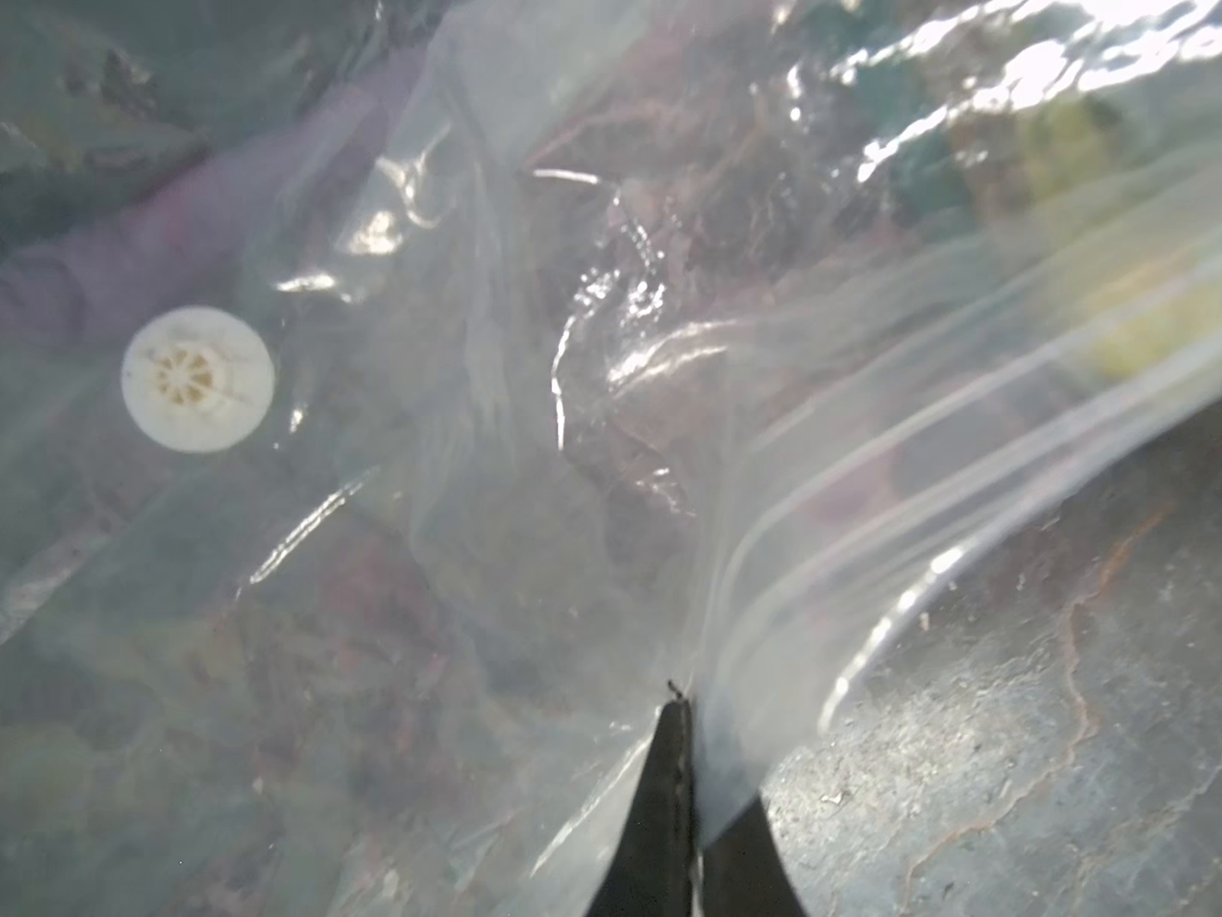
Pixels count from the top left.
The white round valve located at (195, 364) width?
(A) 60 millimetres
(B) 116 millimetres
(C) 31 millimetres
A
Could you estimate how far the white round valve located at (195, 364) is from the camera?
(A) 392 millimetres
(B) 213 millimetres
B
